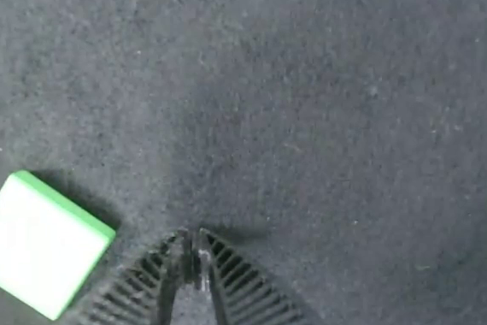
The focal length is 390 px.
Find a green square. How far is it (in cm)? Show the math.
Pixel: (38, 245)
Edges: (5, 289), (67, 198)
Apparent size = √((67 − 5)² + (289 − 198)²) = 110 px
True size ≈ 3.6 cm
Depth = focal length × true size / apparent size = 390 × 3.6 / 110 = 12.8 cm
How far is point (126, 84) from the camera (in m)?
0.12
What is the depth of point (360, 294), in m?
0.12
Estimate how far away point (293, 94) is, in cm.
11.4
